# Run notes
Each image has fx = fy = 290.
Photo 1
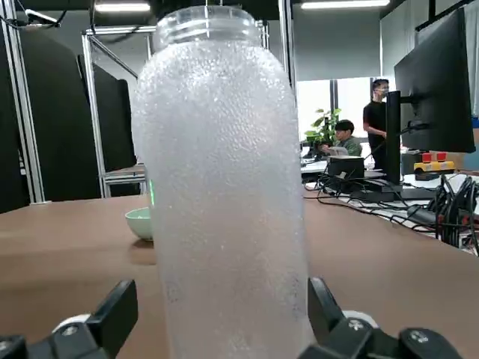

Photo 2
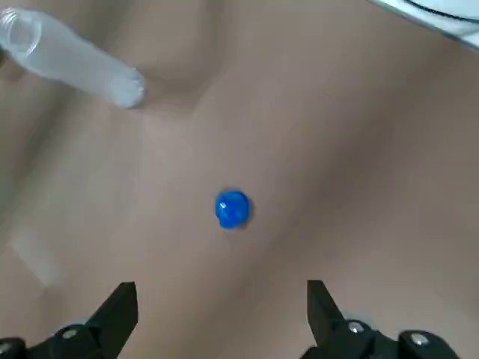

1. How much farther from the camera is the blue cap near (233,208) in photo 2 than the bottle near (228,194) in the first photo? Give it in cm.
36.7 centimeters.
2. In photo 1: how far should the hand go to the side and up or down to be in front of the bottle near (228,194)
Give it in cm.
Right 0.3 centimeters; up 5.1 centimeters.
